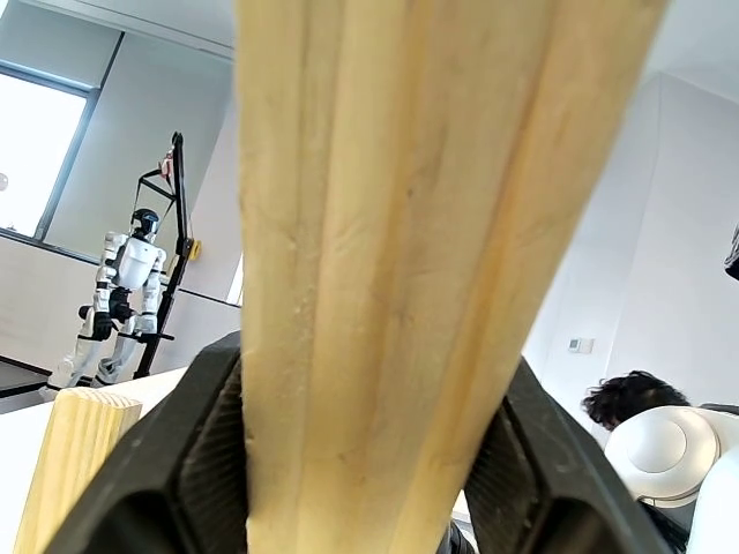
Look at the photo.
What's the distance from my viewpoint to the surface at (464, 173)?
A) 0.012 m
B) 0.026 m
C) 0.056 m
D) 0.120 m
C) 0.056 m
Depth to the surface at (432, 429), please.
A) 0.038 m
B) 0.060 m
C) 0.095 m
B) 0.060 m
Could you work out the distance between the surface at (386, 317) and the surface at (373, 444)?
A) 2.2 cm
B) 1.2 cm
A) 2.2 cm
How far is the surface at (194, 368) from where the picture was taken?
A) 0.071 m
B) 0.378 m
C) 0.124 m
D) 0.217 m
A) 0.071 m
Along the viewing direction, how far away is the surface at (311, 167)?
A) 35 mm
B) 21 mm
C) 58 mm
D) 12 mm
C) 58 mm
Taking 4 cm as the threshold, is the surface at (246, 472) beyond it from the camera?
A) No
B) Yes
B) Yes
